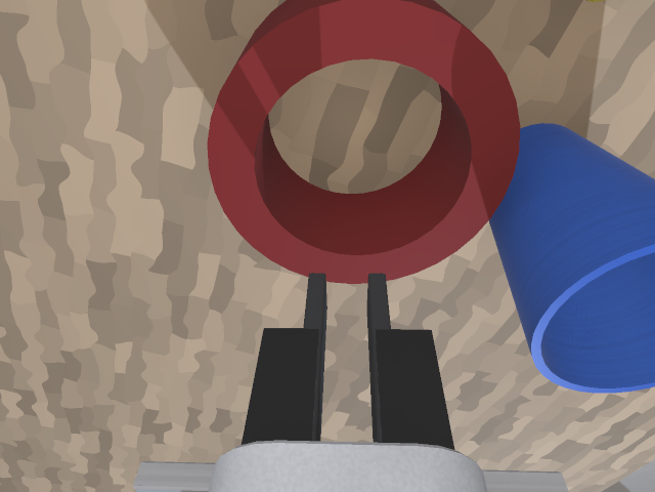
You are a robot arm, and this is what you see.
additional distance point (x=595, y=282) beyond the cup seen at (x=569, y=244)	5.1 centimeters
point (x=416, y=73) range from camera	17.7 centimeters
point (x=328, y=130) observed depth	19.2 centimeters
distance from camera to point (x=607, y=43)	17.0 centimeters
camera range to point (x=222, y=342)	28.3 centimeters
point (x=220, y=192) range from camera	15.6 centimeters
